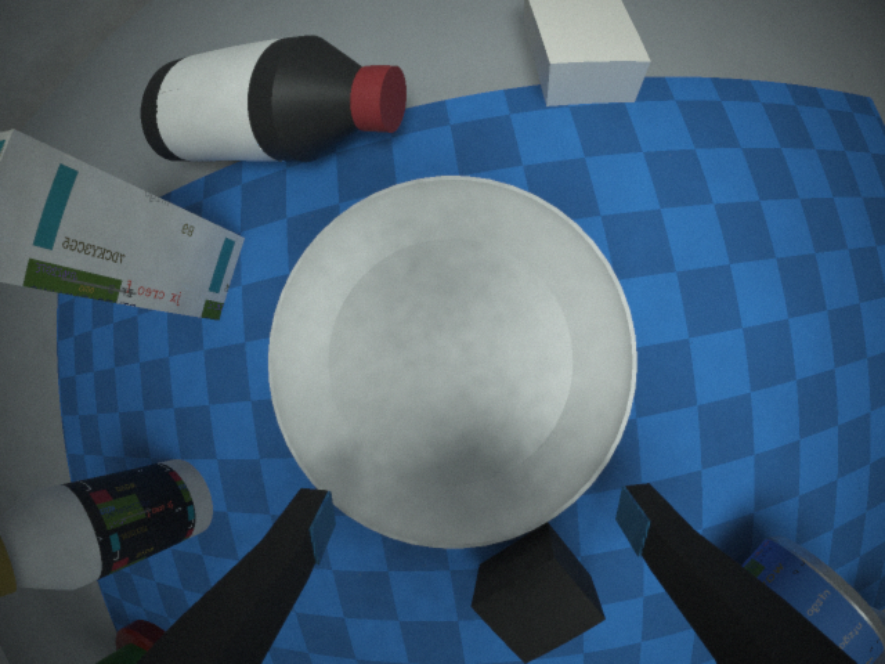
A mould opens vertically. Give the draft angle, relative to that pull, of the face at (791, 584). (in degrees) ~18°
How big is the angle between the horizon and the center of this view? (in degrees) ~79°
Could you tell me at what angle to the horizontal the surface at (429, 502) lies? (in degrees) ~25°
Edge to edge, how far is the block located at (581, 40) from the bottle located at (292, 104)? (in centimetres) ~6.2 cm
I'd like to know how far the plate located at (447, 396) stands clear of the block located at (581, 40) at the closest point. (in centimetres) ~5.5 cm
